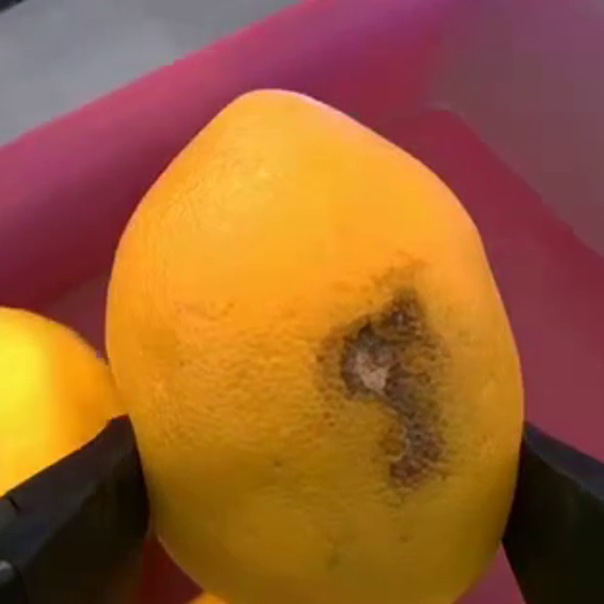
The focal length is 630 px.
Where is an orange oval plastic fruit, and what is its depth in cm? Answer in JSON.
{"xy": [314, 352], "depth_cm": 8.1}
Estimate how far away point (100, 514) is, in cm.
7.7
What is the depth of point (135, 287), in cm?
9.0
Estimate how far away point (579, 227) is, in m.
0.23
